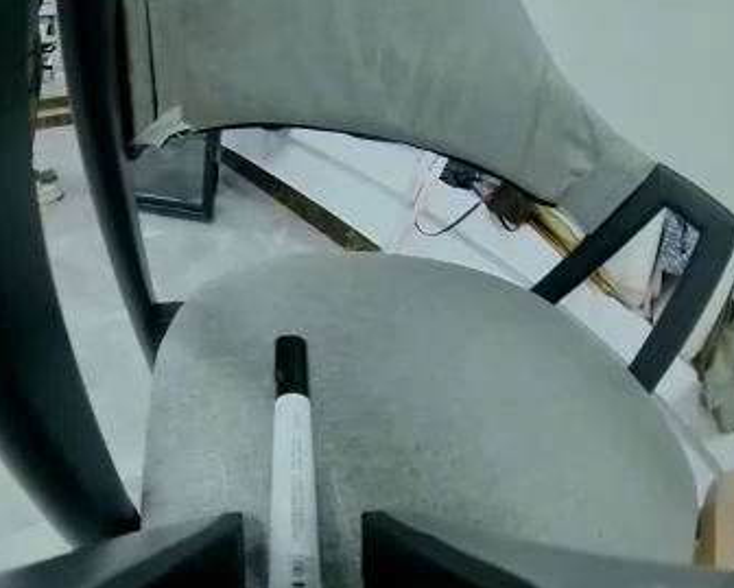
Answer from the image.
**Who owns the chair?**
The photo can't tell me who owns the chair.

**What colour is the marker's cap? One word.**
Black

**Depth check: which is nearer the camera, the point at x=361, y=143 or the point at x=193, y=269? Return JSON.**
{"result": "point at x=193, y=269"}

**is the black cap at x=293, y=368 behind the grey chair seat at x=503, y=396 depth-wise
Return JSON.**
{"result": false}

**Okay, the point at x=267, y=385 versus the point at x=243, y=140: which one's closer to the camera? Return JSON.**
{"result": "point at x=267, y=385"}

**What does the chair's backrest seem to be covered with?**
It seems to be covered with fabric.

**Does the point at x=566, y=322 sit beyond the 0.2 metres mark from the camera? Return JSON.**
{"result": true}

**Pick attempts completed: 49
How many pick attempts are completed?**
49 pick attempts

